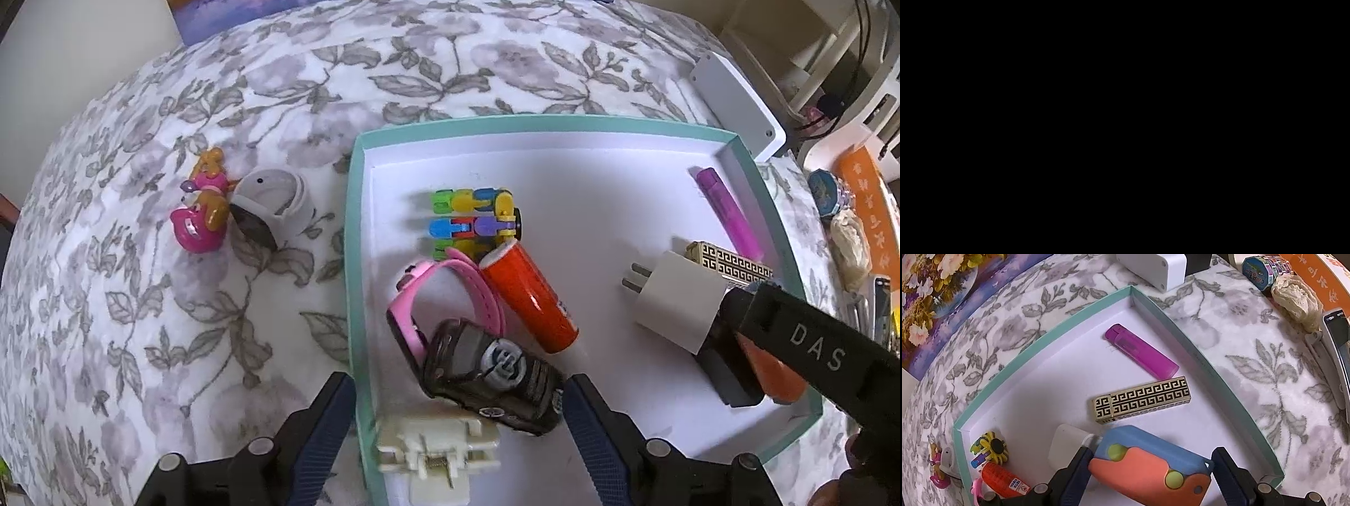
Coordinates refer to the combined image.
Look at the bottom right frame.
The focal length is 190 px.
What width must the gripper clear to close on the patterned lighter at (1142, 400) (cm)? Round it. Number only.
2
Depth-wise, which is further back, the patterned lighter at (1142, 400) or the white adapter box at (1148, 257)?
white adapter box
Actual length of the patterned lighter at (1142, 400), please. (in cm) Round it. Number only.
8
